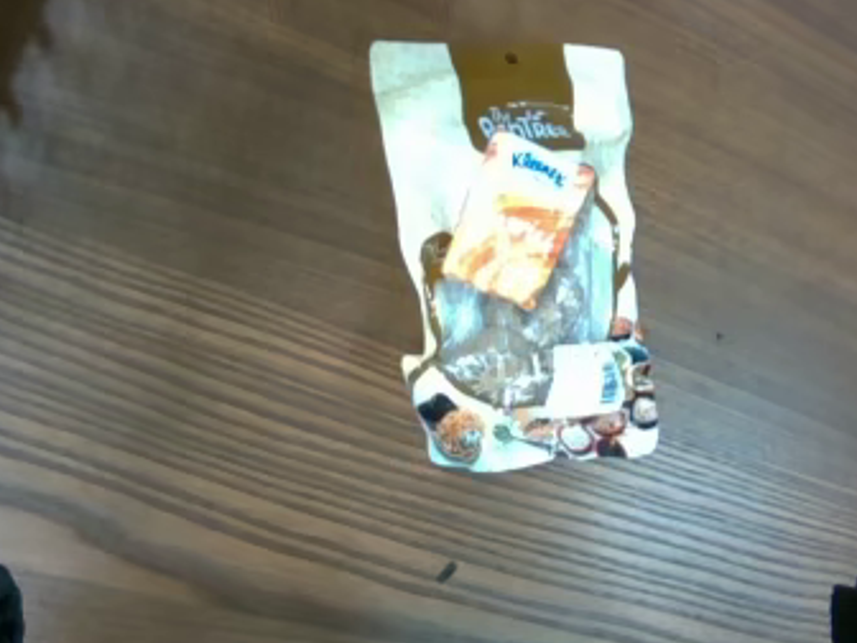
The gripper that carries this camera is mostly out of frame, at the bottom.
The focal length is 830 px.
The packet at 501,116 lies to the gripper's right.
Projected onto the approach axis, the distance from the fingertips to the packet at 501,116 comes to 357 mm.
